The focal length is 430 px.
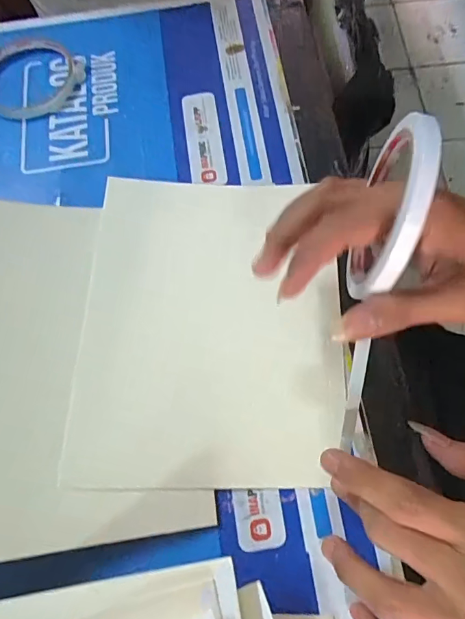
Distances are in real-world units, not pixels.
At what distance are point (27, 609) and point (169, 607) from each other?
7.3 cm

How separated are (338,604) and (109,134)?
364mm

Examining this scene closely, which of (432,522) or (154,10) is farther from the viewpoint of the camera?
(154,10)

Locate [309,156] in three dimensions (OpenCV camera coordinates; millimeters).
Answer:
(60, -117, 336)

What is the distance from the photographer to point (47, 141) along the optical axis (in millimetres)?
363

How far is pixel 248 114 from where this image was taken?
355 mm

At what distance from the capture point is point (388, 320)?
209 millimetres

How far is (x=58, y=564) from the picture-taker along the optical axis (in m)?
0.218

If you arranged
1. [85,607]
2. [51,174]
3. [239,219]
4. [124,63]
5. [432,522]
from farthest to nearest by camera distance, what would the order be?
[124,63] → [51,174] → [239,219] → [85,607] → [432,522]

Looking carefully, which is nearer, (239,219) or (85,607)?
(85,607)

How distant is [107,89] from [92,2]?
18.3 centimetres

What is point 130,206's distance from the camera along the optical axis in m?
0.316

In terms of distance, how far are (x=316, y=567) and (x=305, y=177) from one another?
0.259 meters

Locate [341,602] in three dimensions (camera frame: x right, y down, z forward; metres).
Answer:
(0.058, 0.156, 0.218)

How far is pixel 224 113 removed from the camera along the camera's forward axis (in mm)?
360

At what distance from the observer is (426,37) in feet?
4.654

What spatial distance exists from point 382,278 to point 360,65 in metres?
0.625

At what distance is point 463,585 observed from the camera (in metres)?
0.174

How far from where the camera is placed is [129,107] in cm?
37.0

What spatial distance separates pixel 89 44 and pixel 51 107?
0.075m

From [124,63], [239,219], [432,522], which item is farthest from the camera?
[124,63]

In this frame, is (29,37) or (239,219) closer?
(239,219)

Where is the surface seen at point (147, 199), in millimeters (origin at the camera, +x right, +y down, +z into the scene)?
(-59, -78, 319)
